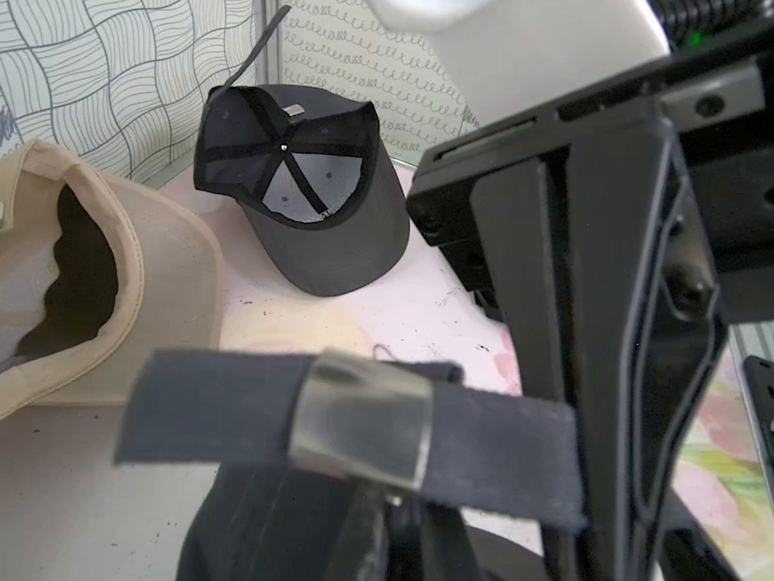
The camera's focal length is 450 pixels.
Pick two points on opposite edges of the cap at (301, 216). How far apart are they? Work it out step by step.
Actual span ≈ 22.5 cm
Endpoints: (301, 86), (301, 289)
Apparent span = 289 − 86 = 203 px
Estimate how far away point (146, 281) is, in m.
0.395
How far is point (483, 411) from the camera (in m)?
0.073
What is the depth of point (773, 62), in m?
0.098
